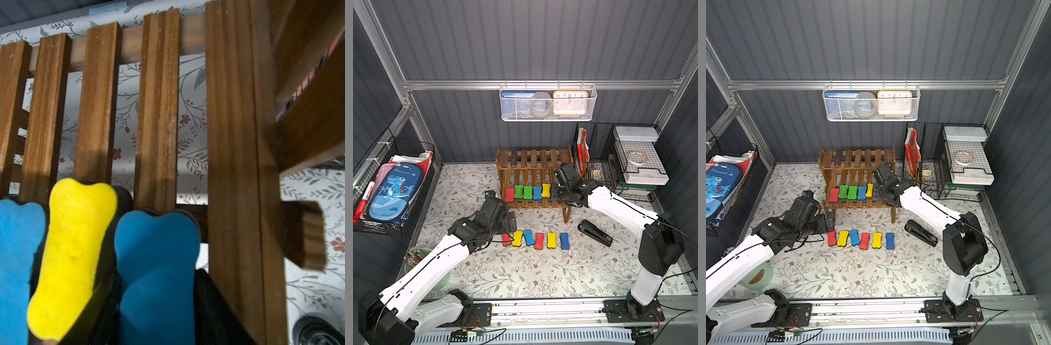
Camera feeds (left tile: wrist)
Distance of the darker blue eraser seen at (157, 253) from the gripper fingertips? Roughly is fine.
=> 2 centimeters.
